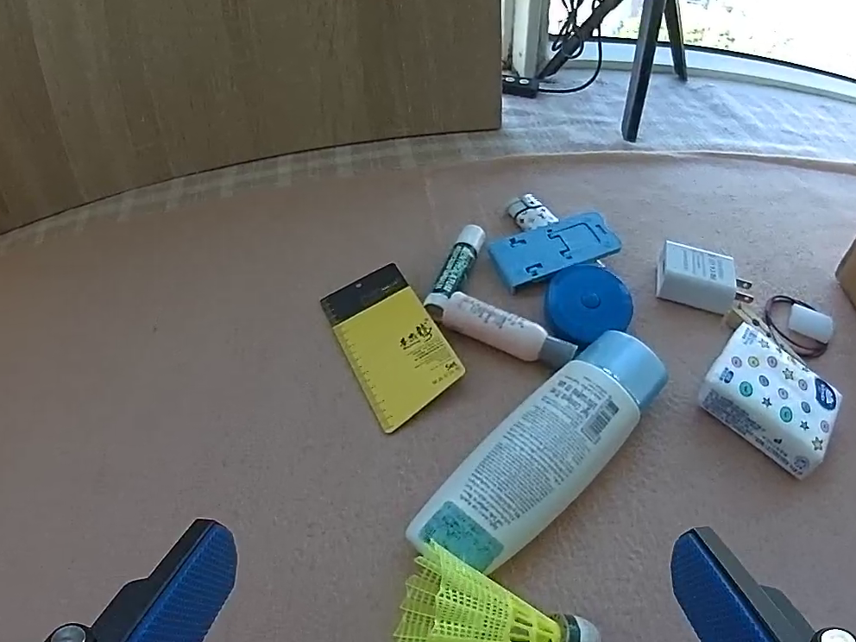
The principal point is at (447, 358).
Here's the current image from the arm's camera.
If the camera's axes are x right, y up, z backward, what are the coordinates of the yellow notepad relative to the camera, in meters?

(-0.034, 0.012, -0.281)

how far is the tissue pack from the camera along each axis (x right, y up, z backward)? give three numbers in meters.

(0.160, -0.015, -0.235)

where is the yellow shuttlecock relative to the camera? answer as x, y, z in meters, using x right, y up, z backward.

(0.011, -0.089, -0.164)

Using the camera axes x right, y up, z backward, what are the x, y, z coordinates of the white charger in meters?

(0.142, 0.055, -0.289)

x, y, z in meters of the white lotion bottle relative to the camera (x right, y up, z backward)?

(0.031, -0.033, -0.225)

